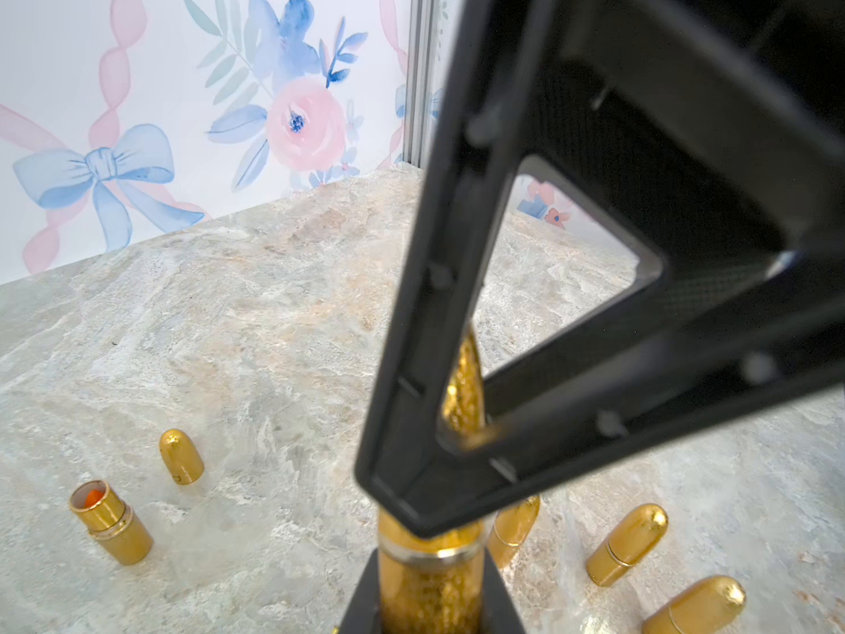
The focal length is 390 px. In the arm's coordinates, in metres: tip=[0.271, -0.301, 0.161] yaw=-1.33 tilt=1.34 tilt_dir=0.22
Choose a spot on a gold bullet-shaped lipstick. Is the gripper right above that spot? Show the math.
Gold bullet-shaped lipstick: at (708, 606)
Spot straight below the gripper: (431, 558)
Offset right in the image: about 0.145 m
Offset up in the image: about 0.025 m (as if seen from straight overhead; perspective puts the point's pixel below the landing spot)
Image right, in the arm's axes = (cos(yaw), sin(yaw)) = (cos(-1.33), sin(-1.33)) = (0.238, -0.971)
Image up, in the arm's axes = (-sin(yaw), cos(yaw)) = (0.971, 0.238)
Move = offset right * image right + offset up * image up = 0.145 * (0.238, -0.971) + 0.025 * (0.971, 0.238) = (0.059, -0.135) m
Goal = tip + move = (0.271, -0.301) + (0.059, -0.135) = (0.330, -0.436) m
Length of the move = sqrt(0.059^2 + (-0.135)^2) = 0.147 m
Lined up (within 0.02 m)? 0.147 >= 0.02, so no
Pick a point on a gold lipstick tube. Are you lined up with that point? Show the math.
Gold lipstick tube: at (115, 528)
Spot straight below the gripper: (431, 558)
Offset right in the image: about -0.155 m
Offset up in the image: about 0.055 m
Image right, in the arm's axes = (cos(yaw), sin(yaw)) = (cos(-1.33), sin(-1.33)) = (0.238, -0.971)
Image up, in the arm's axes = (-sin(yaw), cos(yaw)) = (0.971, 0.238)
Move = offset right * image right + offset up * image up = -0.155 * (0.238, -0.971) + 0.055 * (0.971, 0.238) = (0.017, 0.164) m
Goal = tip + move = (0.271, -0.301) + (0.017, 0.164) = (0.288, -0.137) m
Length of the move = sqrt(0.017^2 + 0.164^2) = 0.165 m
Lined up (within 0.02 m)? 0.165 >= 0.02, so no
